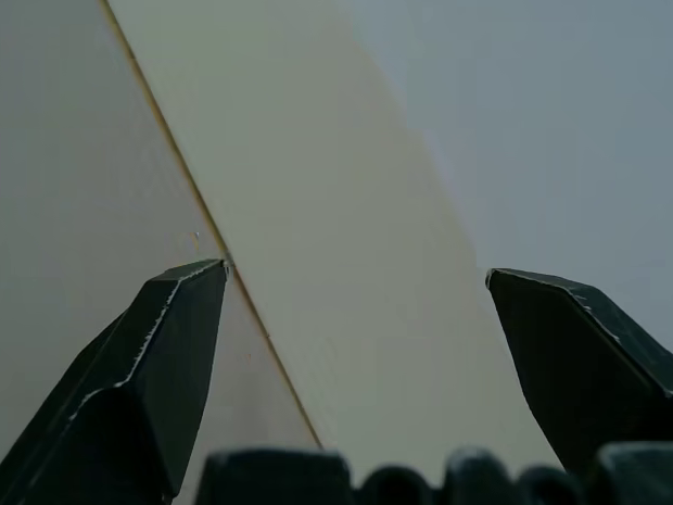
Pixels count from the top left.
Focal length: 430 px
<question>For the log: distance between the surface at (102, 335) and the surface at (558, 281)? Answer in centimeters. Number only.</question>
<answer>7.8</answer>
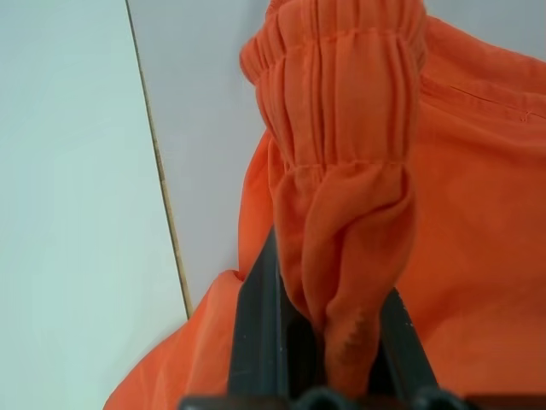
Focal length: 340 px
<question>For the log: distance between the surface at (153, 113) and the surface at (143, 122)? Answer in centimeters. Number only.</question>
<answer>1.4</answer>
